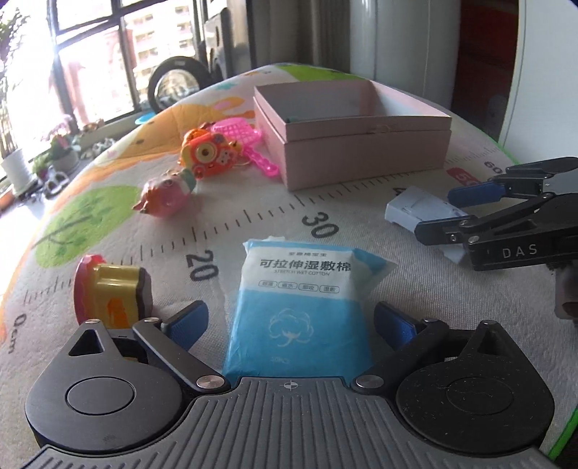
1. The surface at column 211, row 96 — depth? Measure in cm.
46.3 cm
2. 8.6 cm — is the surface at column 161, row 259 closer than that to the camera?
Nope
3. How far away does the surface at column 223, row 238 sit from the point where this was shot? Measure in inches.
8.4 in
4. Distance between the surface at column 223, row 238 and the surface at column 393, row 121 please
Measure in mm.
190 mm
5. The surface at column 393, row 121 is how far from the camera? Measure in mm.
229 mm
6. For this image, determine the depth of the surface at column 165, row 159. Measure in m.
0.336 m
